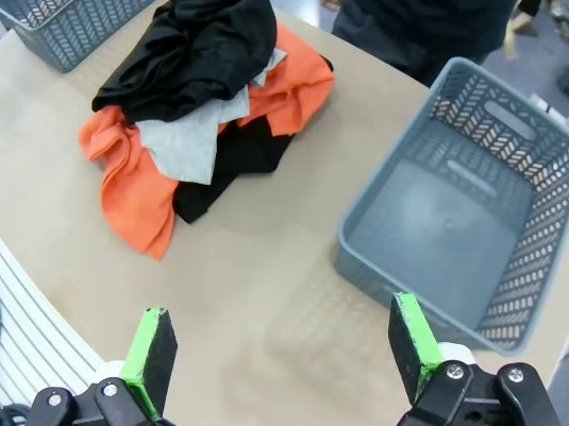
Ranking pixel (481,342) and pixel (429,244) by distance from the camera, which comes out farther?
Pixel (429,244).

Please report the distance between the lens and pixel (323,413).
0.402 m.

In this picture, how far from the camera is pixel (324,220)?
0.486 m.

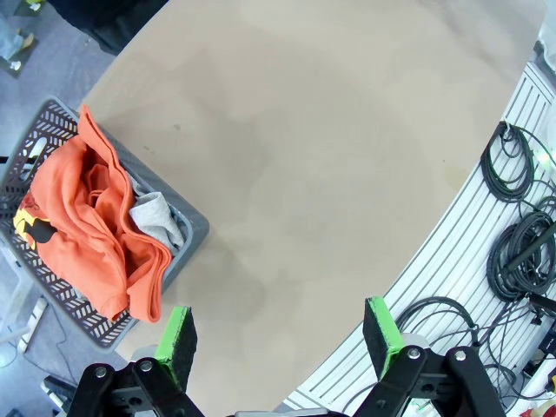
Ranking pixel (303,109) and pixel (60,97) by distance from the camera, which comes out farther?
Pixel (60,97).

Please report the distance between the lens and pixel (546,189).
0.581 m.

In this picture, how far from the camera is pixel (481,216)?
0.589 m.

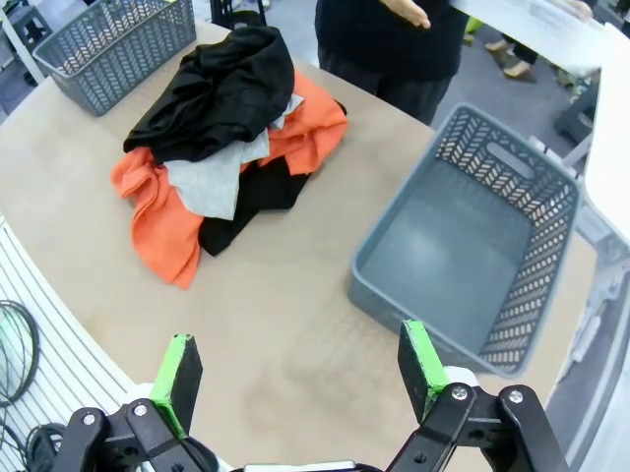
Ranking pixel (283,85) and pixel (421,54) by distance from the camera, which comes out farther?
Pixel (421,54).

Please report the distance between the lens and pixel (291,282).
0.470 m.

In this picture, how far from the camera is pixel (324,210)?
0.510 m.

